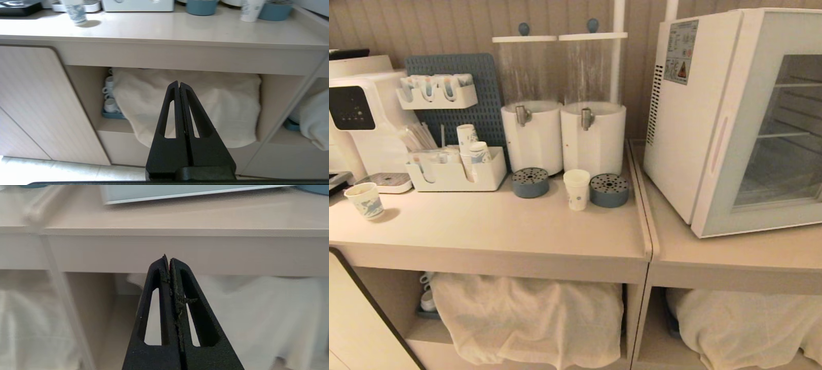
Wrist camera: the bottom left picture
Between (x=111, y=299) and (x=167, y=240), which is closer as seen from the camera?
(x=167, y=240)

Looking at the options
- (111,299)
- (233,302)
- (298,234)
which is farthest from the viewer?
(111,299)

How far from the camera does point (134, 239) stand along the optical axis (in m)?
0.446

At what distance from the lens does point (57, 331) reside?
2.480ft

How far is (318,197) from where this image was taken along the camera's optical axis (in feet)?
1.691

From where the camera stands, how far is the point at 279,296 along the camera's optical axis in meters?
0.647

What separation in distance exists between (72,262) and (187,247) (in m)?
0.220

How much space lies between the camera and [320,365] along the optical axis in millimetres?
776

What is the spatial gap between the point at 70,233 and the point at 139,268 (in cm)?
13.8

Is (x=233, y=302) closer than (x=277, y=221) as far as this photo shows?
No

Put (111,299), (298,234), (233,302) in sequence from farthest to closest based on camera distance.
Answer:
1. (111,299)
2. (233,302)
3. (298,234)

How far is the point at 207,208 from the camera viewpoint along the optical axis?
1.590 ft

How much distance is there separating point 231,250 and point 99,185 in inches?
12.91

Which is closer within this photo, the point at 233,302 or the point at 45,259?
the point at 45,259

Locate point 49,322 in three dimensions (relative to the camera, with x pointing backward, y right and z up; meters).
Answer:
(-0.748, -0.344, -0.132)

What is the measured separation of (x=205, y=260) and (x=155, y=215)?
0.403 feet

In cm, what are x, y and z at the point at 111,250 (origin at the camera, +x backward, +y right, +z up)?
(-46.4, -9.7, 5.0)

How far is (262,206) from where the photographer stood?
0.485m

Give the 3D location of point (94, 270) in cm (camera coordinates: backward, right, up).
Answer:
(-50.5, -14.0, 1.5)

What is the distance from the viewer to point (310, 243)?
441 mm

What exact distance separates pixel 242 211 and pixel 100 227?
0.251m

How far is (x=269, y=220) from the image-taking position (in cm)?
44.6

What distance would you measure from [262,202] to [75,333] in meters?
0.515
